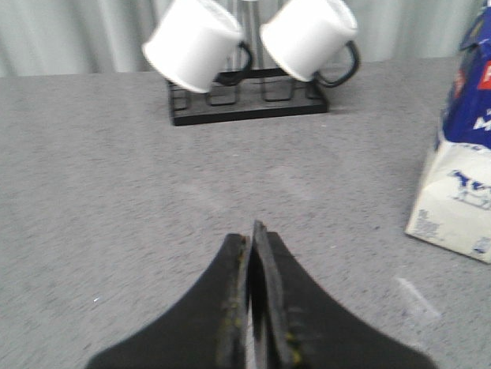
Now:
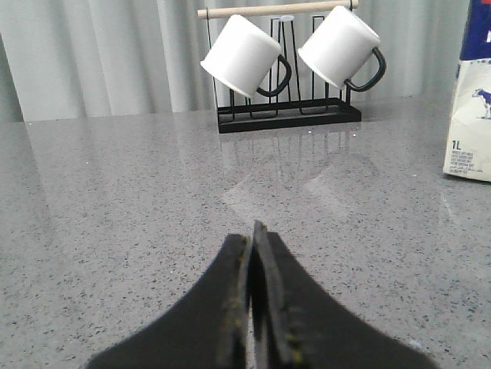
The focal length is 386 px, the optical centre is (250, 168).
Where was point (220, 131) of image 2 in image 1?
[175, 122]
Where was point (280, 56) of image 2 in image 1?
[242, 43]
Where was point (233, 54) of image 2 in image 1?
[184, 49]
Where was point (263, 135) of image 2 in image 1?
[220, 133]
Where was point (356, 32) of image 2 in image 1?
[330, 26]
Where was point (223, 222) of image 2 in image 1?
hidden
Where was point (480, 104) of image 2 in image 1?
[455, 185]
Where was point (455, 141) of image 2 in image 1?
[423, 210]
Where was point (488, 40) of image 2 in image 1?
[476, 126]
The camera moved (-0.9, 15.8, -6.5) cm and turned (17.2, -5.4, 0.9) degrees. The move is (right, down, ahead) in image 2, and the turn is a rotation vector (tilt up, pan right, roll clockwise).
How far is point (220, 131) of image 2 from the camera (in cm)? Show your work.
Same point in image 1: (175, 122)
Lens distortion: small
Without the rotation = (175, 122) rotated by (-17.2, 5.4, -0.9) degrees = (212, 240)
Shift in y = 240 - 131 = 109 px
Pixels from centre = 240 - 168 = 72 px
Depth = (focal length × move down - pixels from centre × move ahead) / shift = (386 × 15.8 - 72 × (-6.5)) / 109 = (6098.8 - (-468)) / 109 = 6566.8 / 109 = 60.2 cm
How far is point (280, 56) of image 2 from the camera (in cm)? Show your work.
Same point in image 1: (242, 43)
Lens distortion: small
Without the rotation = (242, 43) rotated by (-17.2, 5.4, -0.9) degrees = (277, 163)
Shift in y = 163 - 56 = 107 px
Pixels from centre = 163 - 168 = -5 px
Depth = (focal length × move down - pixels from centre × move ahead) / shift = (386 × 15.8 - (-5) × (-6.5)) / 107 = (6098.8 - 32.5) / 107 = 6066.3 / 107 = 56.7 cm
